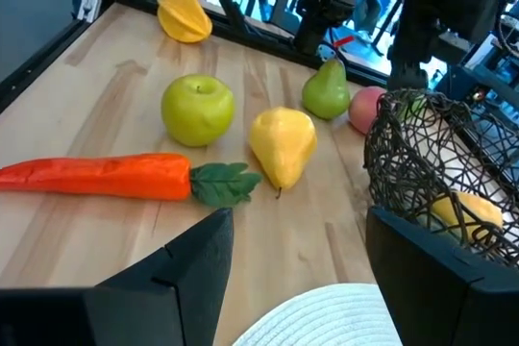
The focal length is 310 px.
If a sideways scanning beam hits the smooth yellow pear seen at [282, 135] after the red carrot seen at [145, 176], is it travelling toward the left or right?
right
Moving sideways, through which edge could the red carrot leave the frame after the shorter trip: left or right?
left
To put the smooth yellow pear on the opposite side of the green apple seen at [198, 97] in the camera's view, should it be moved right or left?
left
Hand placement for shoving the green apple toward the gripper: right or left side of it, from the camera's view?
left
